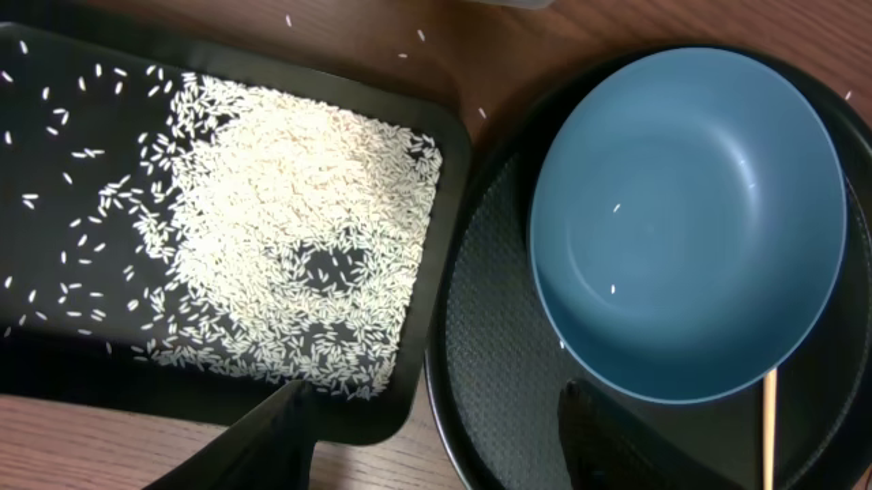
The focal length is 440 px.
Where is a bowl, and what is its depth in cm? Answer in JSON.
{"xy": [688, 211], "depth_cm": 29.6}
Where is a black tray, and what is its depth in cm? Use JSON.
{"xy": [59, 366], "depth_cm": 23.7}
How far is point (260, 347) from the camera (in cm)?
26.2
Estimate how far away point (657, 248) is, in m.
0.29
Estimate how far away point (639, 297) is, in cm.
29.6
